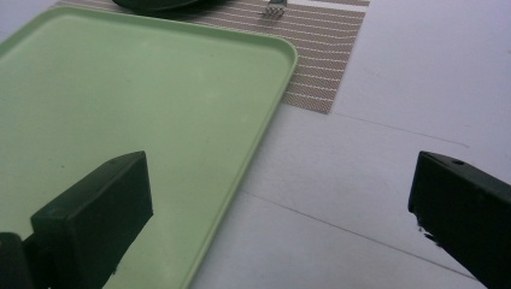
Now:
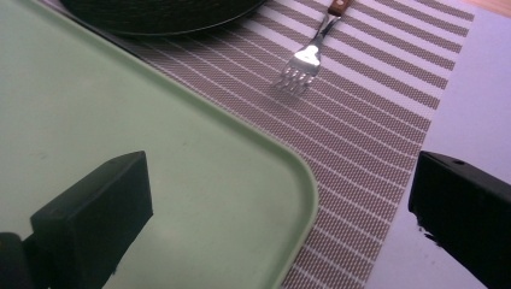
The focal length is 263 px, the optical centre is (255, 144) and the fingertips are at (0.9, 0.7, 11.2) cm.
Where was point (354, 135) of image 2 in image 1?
[316, 30]
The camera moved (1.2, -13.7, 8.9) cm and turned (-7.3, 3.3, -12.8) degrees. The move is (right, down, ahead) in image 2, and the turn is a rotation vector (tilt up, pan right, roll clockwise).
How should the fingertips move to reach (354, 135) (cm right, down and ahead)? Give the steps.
Same point in image 1: (316, 30)
Lens distortion: small
With the camera's turn undone = (316, 30) rotated by (7.3, -3.3, 12.8) degrees = (332, 6)
Disparity in y = 6 - 135 = -129 px
Pixels from centre = 6 - 144 = -138 px
Depth = (focal length * move down - pixels from centre * move ahead) / disparity = (263 * (-13.7) - (-138) * 8.9) / (-129) = (-3603.1 - (-1228.2)) / (-129) = -2374.9 / (-129) = 18.4 cm
Right of the camera = (x - centre x) * depth / focal length = (354 - 255) * 18.4 / 263 = 6.9 cm
Down from the camera = (y - centre y) * depth / focal length = (135 - 144) * 18.4 / 263 = -0.6 cm
Offset = (right, down, depth) - fingertips = (6.9, -0.6, 18.4) - (0.9, 0.7, 11.2) = (6.0, -1.3, 7.2) cm
Between the fingers? no
